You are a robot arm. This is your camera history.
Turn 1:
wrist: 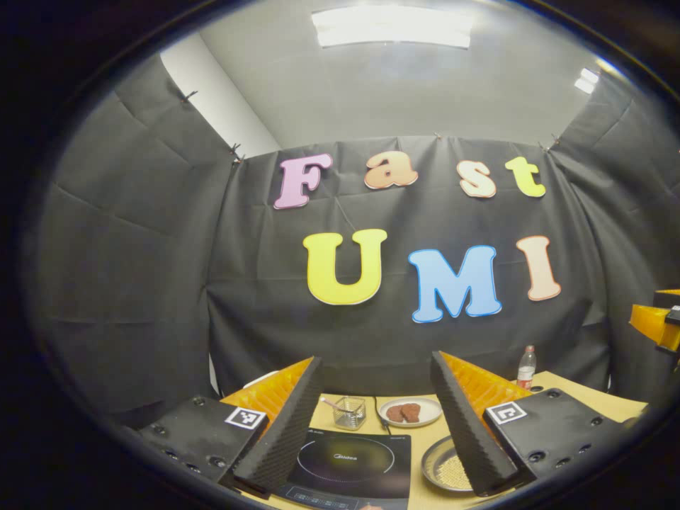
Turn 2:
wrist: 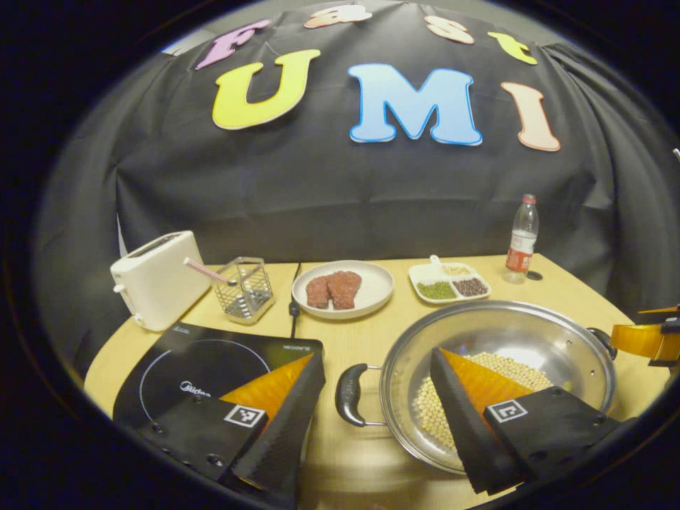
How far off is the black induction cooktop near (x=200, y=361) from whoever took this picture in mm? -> 236 mm
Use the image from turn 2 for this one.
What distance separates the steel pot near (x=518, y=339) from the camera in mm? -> 220 mm
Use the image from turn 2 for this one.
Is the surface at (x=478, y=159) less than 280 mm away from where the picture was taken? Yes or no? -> no
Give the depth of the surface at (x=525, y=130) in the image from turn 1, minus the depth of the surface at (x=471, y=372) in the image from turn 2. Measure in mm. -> 1500 mm
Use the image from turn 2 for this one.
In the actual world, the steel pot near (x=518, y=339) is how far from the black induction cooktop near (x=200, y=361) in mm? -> 443 mm
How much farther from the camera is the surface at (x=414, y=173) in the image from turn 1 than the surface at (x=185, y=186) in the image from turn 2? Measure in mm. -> 418 mm
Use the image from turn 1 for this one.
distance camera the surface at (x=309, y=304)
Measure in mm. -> 935 mm
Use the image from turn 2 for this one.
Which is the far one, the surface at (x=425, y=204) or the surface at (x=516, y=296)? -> the surface at (x=425, y=204)
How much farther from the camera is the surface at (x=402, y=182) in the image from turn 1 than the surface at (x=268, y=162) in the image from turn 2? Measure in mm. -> 439 mm
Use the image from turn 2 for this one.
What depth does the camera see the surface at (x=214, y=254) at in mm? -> 691 mm
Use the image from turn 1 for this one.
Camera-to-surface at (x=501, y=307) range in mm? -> 746 mm
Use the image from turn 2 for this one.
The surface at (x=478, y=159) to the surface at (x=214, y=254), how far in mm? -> 895 mm
